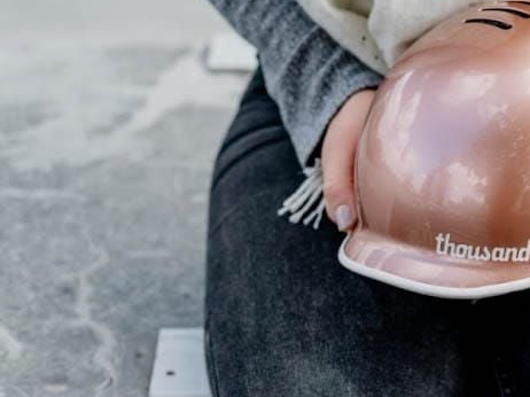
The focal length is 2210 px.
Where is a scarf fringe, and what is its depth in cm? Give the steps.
Pixel: (306, 199)
Endpoints: (298, 222), (319, 160)
Span in pixels = √((319 - 298)² + (222 - 160)²) = 65 px
True span ≈ 4.8 cm
Depth = focal length · true span / span in pixels = 2210 · 4.8 / 65 = 163.2 cm
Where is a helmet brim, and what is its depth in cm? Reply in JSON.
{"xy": [459, 270], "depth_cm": 147.7}
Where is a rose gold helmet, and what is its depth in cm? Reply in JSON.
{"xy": [521, 147], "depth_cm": 147.1}
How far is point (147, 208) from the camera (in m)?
2.07
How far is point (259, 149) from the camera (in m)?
1.73
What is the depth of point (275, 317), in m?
1.58
